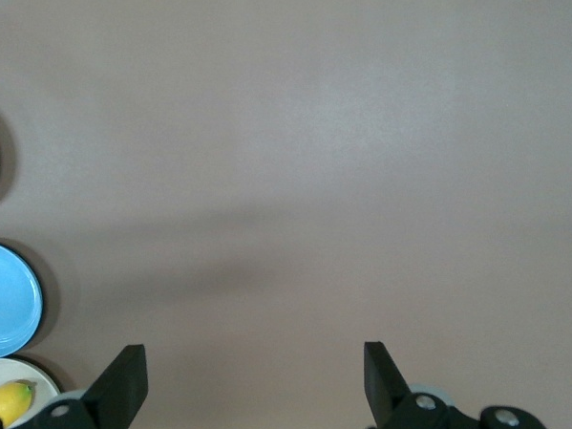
- What's the depth to the lemon seen at (3,400)?
- 55.6 centimetres
- Let me know the depth of point (73,34).
- 54.3 centimetres
- How far does point (461,271) lie from the point of view of this shot?
- 57.9 centimetres
